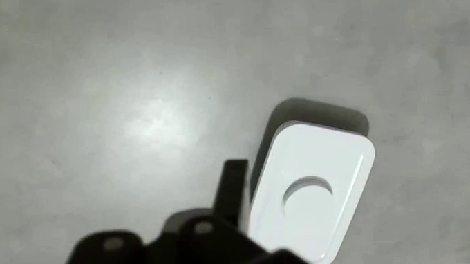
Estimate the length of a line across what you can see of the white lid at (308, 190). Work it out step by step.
Real size ~ 10.5 cm
Opposite edges: (260, 175), (356, 206)
Apparent size = sqrt((356 - 260)**2 + (206 - 175)**2) = 101 px
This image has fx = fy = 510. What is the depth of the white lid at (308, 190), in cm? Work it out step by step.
Depth = focal length * real size / apparent size = 510 * 10.5 / 101 = 53.0 cm
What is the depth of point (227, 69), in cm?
46.5
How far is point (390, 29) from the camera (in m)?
0.483
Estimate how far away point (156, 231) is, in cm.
51.4
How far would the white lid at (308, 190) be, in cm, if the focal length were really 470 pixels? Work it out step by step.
Depth = focal length * real size / apparent size = 470 * 10.5 / 101 = 48.9 cm
